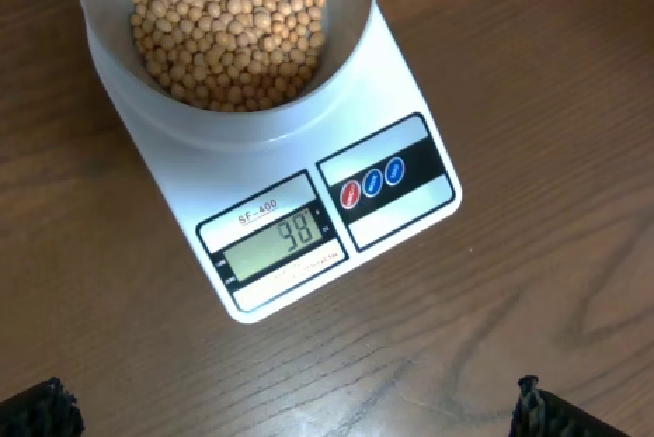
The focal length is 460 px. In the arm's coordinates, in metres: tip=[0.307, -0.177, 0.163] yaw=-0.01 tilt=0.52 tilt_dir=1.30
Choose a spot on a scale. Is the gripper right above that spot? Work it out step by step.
Scale: pixel (305, 183)
Spot straight below the gripper: (253, 323)
Offset right in the image: about 0.025 m
Offset up in the image: about 0.078 m
Image right, in the arm's axes = (cos(yaw), sin(yaw)) = (cos(-0.01), sin(-0.01)) = (1.000, -0.010)
Image up, in the arm's axes = (-sin(yaw), cos(yaw)) = (0.010, 1.000)
Move = offset right * image right + offset up * image up = 0.025 * (1.000, -0.010) + 0.078 * (0.010, 1.000) = (0.026, 0.078) m
Target = tip + move = (0.307, -0.177) + (0.026, 0.078) = (0.333, -0.099) m
Length of the move = sqrt(0.026^2 + 0.078^2) = 0.082 m
Lined up (within 0.02 m)? 0.082 >= 0.02, so no
